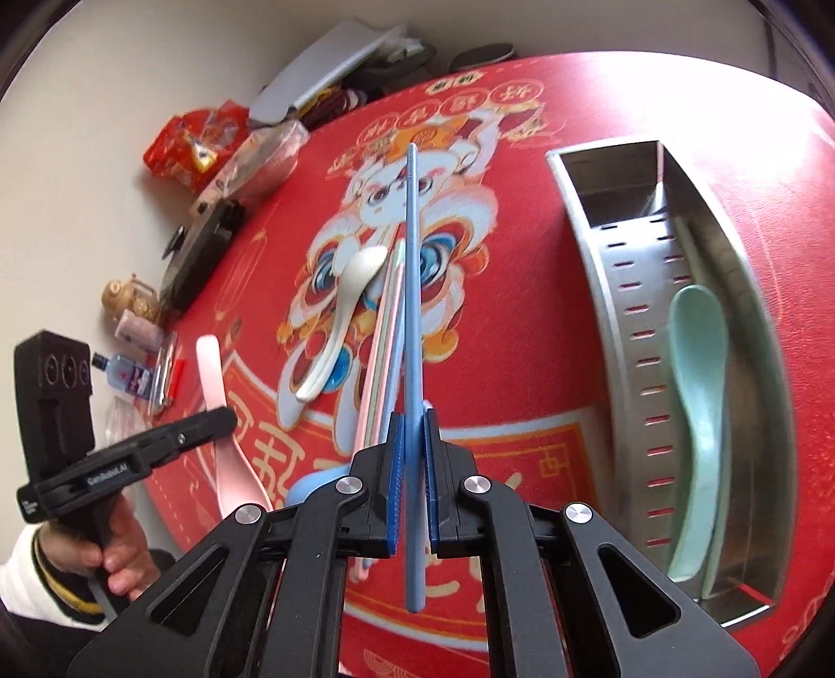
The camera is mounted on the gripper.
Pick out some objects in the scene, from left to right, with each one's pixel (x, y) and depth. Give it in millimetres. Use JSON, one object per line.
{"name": "red plastic bag", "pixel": [193, 146], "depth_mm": 513}
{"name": "pink spoon", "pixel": [237, 483], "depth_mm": 176}
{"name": "blue spoon", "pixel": [299, 492], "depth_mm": 184}
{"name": "pink chopstick", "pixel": [363, 418], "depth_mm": 203}
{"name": "white spoon", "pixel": [364, 266], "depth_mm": 260}
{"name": "pink chopstick", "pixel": [378, 414], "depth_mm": 198}

